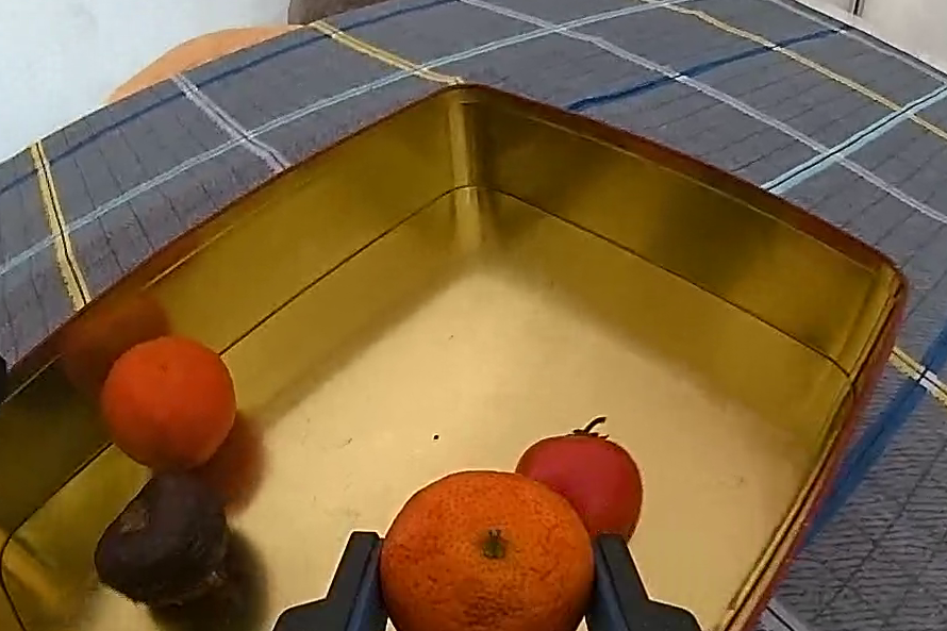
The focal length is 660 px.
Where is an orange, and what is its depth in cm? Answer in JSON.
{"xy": [485, 557], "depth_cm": 10.1}
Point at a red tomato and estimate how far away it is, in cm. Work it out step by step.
Position in the image: (592, 470)
Endpoints: (552, 437), (639, 513)
Span in pixels = sqrt((639 - 552)^2 + (513 - 437)^2) = 116 px
Physical span: about 2.7 cm
Distance from the camera = focal length * physical span / span in pixels = 660 * 2.7 / 116 = 15.4 cm
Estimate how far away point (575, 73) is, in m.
0.336
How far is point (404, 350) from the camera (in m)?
0.209
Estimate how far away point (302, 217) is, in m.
0.208
